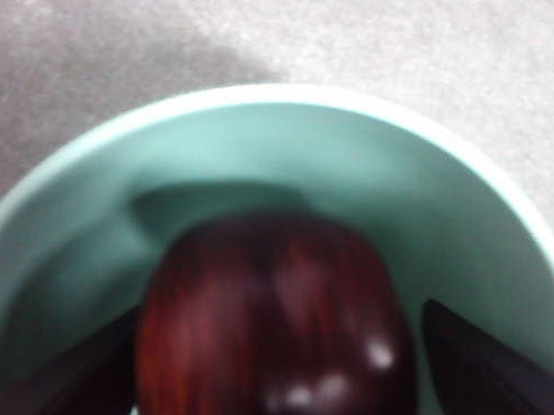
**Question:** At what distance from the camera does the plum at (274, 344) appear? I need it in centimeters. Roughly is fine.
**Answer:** 8

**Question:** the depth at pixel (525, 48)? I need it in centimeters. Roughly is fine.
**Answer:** 17

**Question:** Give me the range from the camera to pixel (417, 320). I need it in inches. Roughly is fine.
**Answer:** 6

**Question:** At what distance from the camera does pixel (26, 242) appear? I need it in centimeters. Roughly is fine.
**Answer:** 10

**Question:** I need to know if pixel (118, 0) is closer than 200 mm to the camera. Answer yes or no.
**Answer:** yes

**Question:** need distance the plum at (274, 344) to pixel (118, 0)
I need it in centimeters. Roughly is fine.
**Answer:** 11

